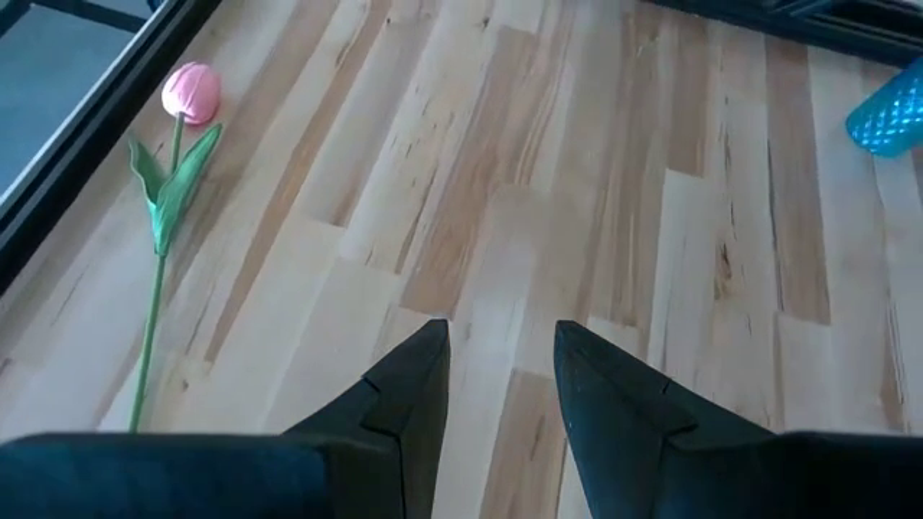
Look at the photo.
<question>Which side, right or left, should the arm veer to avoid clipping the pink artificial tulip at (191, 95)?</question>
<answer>right</answer>
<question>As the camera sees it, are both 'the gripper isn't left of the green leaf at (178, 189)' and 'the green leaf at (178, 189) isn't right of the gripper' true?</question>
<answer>yes</answer>
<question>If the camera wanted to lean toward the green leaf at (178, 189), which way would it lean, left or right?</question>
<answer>left</answer>
